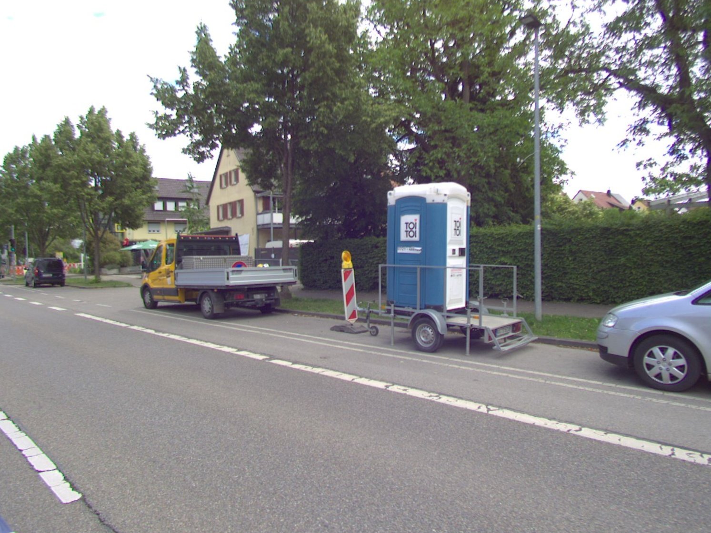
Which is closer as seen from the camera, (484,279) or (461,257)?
(484,279)

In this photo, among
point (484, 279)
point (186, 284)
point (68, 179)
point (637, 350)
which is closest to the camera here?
point (637, 350)

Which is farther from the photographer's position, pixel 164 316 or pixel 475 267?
pixel 164 316

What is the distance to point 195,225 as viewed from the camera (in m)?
56.7

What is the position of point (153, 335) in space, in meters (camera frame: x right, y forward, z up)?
(-4.26, 9.93, -1.41)

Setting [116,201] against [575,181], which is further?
[116,201]

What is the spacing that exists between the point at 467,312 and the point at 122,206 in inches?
989

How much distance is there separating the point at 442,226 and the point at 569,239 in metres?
6.61

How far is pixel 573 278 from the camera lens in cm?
1282

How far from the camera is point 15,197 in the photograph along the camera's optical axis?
38038 millimetres

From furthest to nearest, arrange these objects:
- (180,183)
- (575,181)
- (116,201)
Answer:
(180,183), (116,201), (575,181)

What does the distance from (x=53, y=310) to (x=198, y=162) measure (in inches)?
268

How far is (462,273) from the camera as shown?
8254 mm

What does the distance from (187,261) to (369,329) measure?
5.83m

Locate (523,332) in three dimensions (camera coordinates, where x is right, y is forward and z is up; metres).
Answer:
(2.81, 8.07, -1.08)

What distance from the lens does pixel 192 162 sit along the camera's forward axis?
1517 centimetres

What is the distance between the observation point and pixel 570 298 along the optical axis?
513 inches

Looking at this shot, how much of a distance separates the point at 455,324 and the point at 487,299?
0.81 meters

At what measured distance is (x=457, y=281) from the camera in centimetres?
816

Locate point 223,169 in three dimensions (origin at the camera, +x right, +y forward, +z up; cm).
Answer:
(-1164, 4134, 829)

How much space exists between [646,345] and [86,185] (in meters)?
28.0

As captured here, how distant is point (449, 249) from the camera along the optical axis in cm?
795

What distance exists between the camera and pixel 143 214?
28.4m
